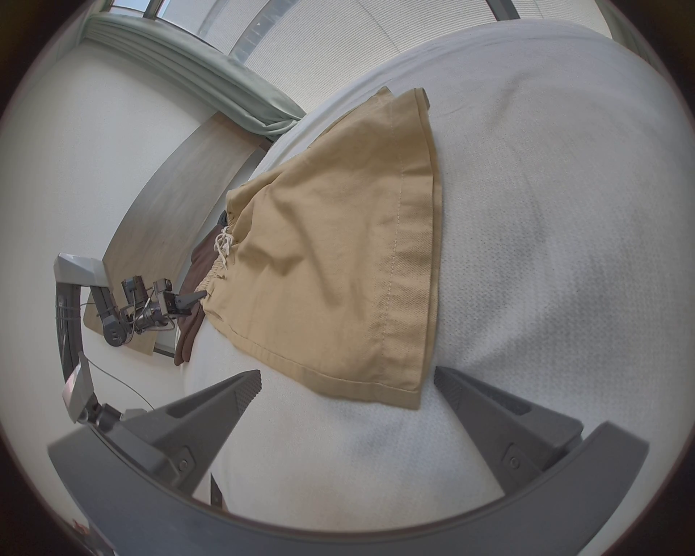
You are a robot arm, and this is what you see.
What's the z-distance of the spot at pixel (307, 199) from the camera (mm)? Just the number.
157
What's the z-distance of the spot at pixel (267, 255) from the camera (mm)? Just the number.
198
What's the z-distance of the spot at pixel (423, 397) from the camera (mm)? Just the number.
67
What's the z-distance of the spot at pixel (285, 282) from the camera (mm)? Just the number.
179
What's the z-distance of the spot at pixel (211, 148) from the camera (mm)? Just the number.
823
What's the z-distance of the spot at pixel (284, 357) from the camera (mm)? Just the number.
135
